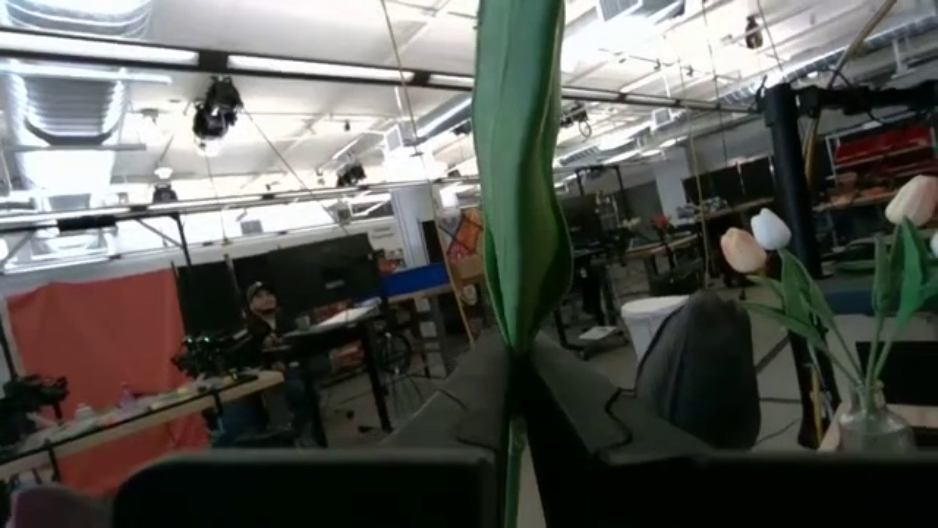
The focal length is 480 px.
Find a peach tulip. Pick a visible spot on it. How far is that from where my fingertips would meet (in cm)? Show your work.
Where the fingertips would meet: pixel (517, 351), depth ≈ 11.0 cm
Peach tulip: pixel (743, 254), depth ≈ 48.0 cm
Ahead = object depth - fingertip depth = 48.0 - 11.0 = 37.0 cm
Right of the fingertips ≈ 26.5 cm
Down from the fingertips ≈ -3.3 cm
Distance = √(ahead² + right² + down²) = √(37.0² + 26.5² + (-3.3)²) = 45.6 cm
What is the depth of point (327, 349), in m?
3.034
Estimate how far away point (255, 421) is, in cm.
249.2
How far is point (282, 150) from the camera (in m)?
5.020
